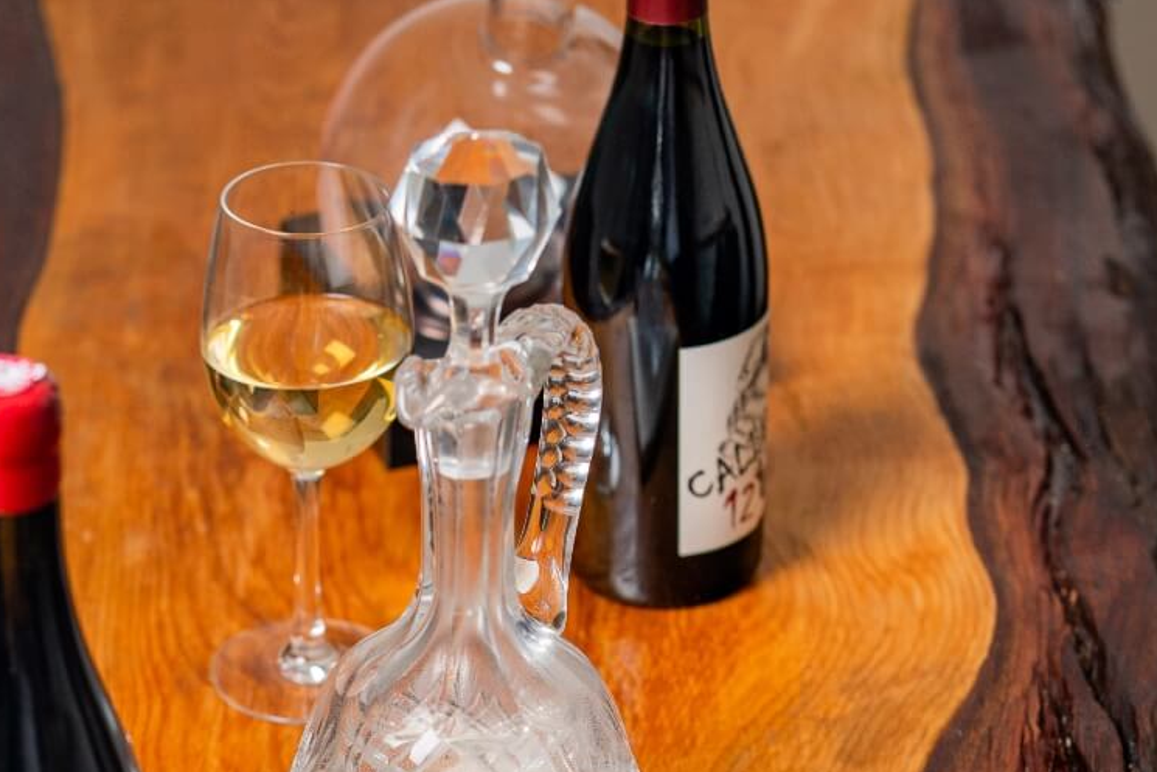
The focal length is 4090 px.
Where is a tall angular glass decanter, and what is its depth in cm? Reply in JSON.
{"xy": [466, 601], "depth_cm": 132.1}
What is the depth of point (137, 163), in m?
1.985
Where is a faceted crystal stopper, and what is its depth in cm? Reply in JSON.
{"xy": [474, 212], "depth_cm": 159.2}
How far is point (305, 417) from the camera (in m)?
1.479
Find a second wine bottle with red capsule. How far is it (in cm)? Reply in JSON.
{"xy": [673, 281], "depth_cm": 152.5}
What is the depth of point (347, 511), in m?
1.684
